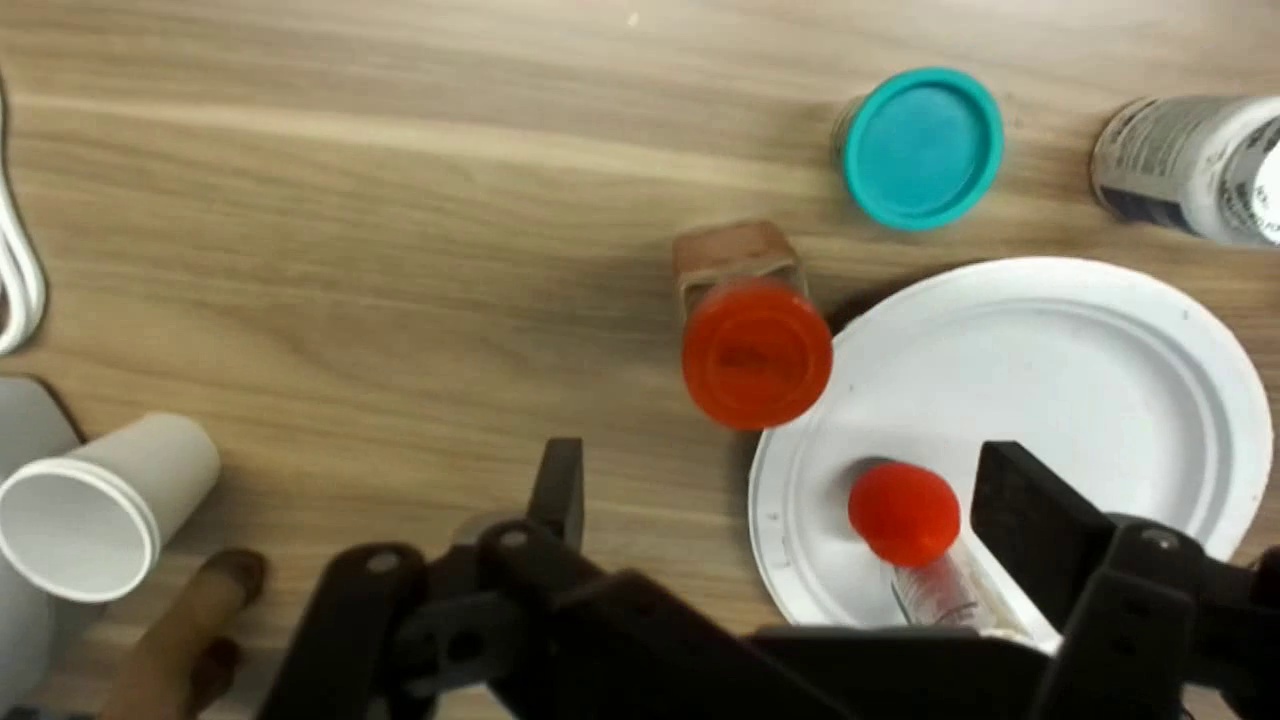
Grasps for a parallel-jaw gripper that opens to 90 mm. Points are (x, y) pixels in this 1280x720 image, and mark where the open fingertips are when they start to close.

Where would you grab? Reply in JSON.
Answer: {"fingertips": [[646, 341], [847, 313]]}

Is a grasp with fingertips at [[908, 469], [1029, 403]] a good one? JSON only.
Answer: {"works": false, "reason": "finger_hits_object"}

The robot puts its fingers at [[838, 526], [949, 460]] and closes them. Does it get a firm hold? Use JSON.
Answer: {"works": true}

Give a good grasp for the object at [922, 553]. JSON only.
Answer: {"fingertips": [[840, 533], [957, 469]]}

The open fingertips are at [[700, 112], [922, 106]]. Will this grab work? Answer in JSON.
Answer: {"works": false, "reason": "finger_hits_object"}

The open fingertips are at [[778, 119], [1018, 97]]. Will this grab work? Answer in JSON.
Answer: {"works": true}

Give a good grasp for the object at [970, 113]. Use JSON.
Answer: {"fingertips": [[902, 34], [910, 243]]}

